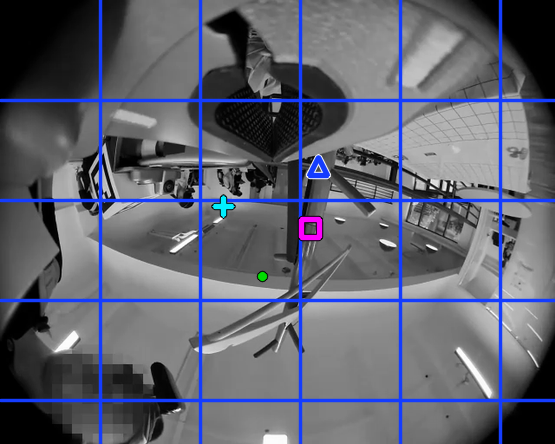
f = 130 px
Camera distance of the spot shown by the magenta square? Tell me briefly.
Its depth is about 0.2 m.
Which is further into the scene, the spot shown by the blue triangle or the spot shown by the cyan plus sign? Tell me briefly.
The farther one is the spot shown by the cyan plus sign.
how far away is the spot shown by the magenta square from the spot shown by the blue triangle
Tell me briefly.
roughly 0.1 m
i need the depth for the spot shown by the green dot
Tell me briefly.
1.4 m, roughly.
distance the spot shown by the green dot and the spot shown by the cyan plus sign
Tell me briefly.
Somewhere around 5.1 m.
